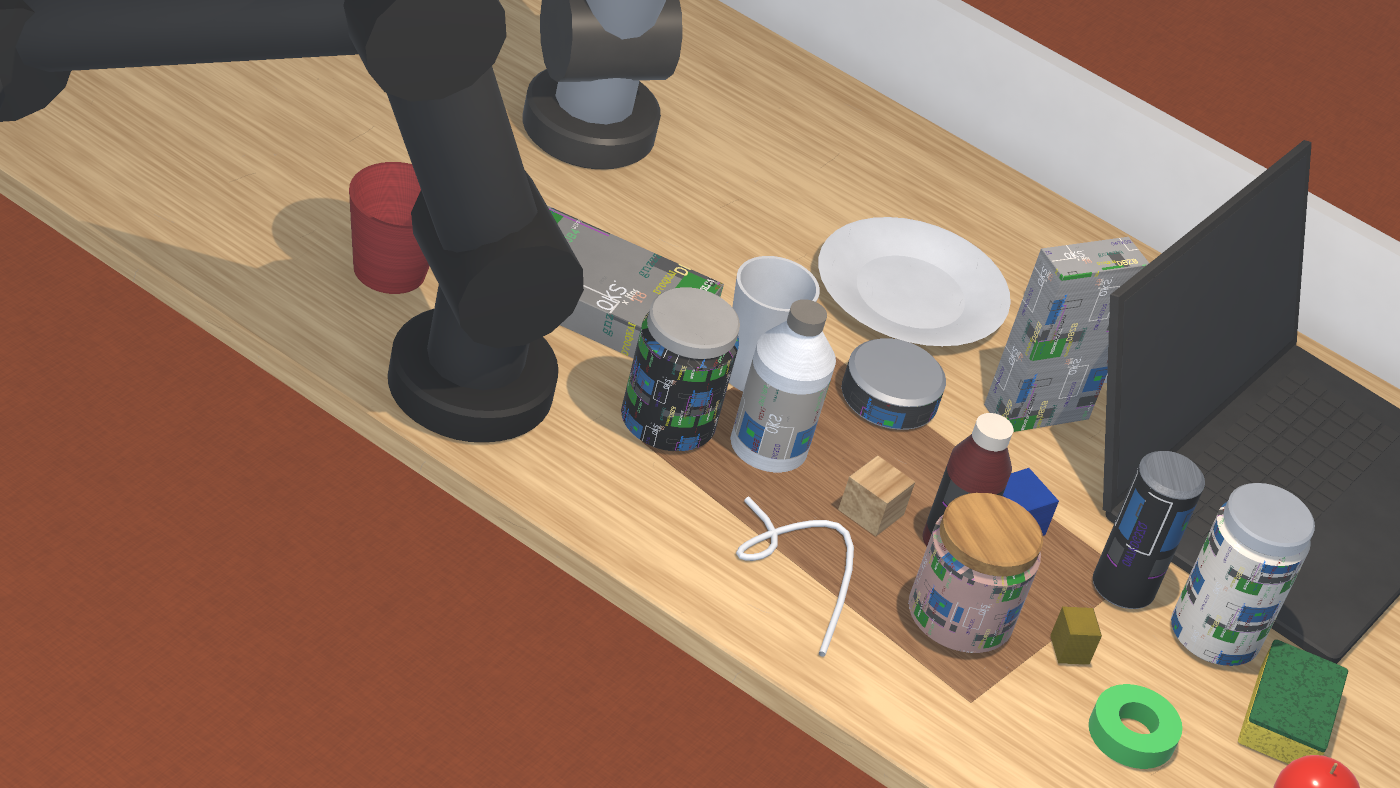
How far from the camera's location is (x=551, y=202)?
2449 millimetres

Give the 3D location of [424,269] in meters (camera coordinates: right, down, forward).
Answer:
(-0.233, -0.105, 2.309)

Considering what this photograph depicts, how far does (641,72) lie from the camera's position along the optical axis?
245.4cm

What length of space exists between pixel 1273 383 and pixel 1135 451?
0.232 metres

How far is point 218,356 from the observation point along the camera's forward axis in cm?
323.3

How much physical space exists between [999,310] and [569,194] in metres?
0.400

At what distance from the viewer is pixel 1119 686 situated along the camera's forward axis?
2113mm

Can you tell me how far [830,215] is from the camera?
2.518 meters

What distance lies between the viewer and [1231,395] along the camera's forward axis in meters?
2.409

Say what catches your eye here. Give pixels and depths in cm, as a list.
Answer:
- laptop (1257, 405): 241.7 cm

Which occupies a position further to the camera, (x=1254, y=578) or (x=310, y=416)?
(x=310, y=416)

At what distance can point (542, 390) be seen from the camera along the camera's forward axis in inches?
86.94

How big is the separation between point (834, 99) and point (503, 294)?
2.155 ft

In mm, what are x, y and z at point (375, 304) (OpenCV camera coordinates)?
(-273, -75, 2299)

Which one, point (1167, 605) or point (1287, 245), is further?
point (1287, 245)

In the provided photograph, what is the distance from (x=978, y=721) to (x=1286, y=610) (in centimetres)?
31.1

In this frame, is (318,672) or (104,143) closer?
(104,143)

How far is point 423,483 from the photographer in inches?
123.77
